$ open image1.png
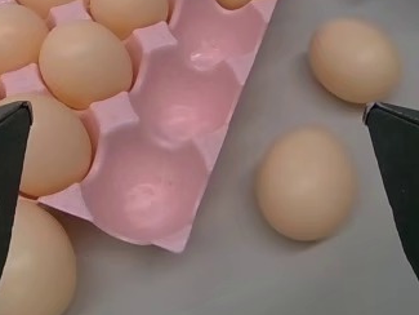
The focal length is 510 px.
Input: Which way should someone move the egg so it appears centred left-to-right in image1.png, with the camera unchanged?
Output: left
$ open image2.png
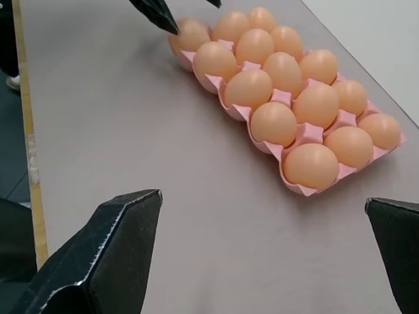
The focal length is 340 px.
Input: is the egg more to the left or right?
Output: right
